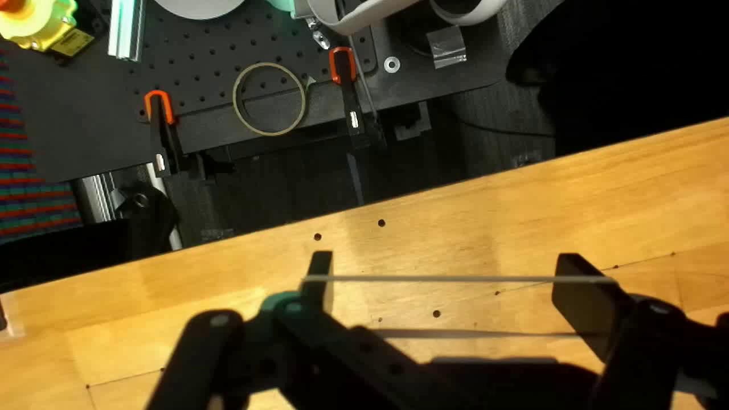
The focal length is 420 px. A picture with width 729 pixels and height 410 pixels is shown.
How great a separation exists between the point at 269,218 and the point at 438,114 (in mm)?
648

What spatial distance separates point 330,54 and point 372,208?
0.636ft

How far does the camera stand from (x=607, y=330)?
0.417ft

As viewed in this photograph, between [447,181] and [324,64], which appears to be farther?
[447,181]

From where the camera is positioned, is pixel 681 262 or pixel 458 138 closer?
pixel 681 262

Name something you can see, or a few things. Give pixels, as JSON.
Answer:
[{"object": "thin greyish rubber band", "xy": [445, 278]}]

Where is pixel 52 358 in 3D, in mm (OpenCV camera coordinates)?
(-412, 198, 547)

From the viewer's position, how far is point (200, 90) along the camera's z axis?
52.8 cm

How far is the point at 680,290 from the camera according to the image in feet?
1.641

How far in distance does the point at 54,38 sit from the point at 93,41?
4.1 centimetres

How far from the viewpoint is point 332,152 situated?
4.456 ft

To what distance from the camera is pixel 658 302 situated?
4.61 inches

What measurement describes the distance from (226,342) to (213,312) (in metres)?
0.012

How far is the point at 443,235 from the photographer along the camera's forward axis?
50.8 centimetres

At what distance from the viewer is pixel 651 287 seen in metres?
0.502

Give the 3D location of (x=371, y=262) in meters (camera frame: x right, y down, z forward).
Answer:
(0.005, 0.069, 0.515)

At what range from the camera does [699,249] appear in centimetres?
49.5
